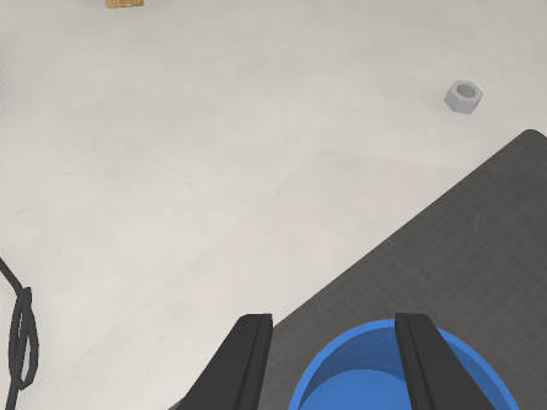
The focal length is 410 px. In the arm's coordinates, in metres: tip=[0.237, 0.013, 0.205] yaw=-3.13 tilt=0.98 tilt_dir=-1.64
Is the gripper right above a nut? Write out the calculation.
Nut: at (461, 102)
Where the gripper would land if lowered vertically: (302, 406)
Gap right in the picture ≈ 0.123 m
Gap up in the picture ≈ 0.224 m
Picture right, in the arm's axes = (cos(yaw), sin(yaw)) = (cos(-3.13), sin(-3.13)) = (-1.000, -0.012)
Picture up, in the arm's axes = (-sin(yaw), cos(yaw)) = (0.012, -1.000)
Move = gap right · picture right + gap up · picture up = 0.123 · (-1.000, -0.012) + 0.224 · (0.012, -1.000) = (-0.120, -0.225) m
Goal = tip + move = (0.237, 0.013) + (-0.120, -0.225) = (0.117, -0.212) m
Length of the move = √((-0.120)² + (-0.225)²) = 0.255 m
Lined up (within 0.02 m)? 0.255 ≥ 0.02, so no
